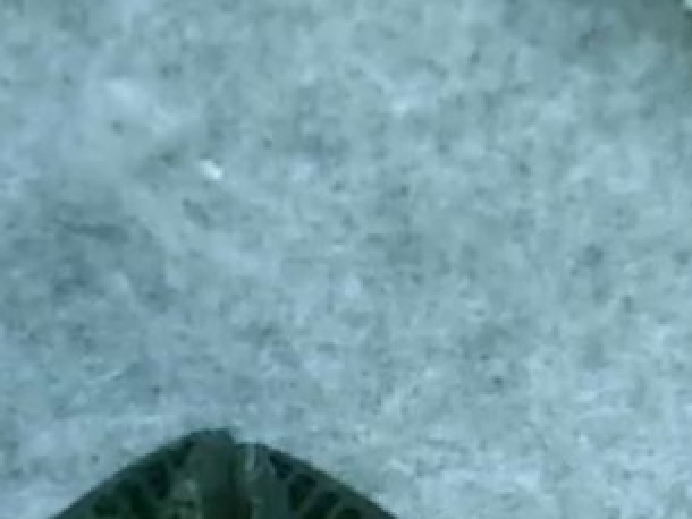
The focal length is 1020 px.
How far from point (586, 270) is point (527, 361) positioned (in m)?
0.01

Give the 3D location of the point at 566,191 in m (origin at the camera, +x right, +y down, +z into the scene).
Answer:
(0.024, -0.007, 0.111)

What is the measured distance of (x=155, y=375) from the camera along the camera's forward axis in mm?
114

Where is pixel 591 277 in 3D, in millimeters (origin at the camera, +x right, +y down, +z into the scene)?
(27, 2, 113)

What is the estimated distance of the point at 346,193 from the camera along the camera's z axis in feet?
0.36

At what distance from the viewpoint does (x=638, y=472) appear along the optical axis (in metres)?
0.12

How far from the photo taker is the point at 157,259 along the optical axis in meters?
0.11

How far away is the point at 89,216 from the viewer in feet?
0.36

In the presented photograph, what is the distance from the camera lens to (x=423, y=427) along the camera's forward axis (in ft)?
0.38

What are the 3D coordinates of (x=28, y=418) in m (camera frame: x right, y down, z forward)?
(-0.036, 0.018, 0.114)

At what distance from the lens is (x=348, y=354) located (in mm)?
114

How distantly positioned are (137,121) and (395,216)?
29 millimetres

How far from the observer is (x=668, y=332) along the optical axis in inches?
4.52

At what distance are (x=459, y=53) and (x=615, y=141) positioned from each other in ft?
0.06

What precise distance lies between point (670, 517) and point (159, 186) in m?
0.07

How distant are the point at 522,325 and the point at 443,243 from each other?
1.3 cm

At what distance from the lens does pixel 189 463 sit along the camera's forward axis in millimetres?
109
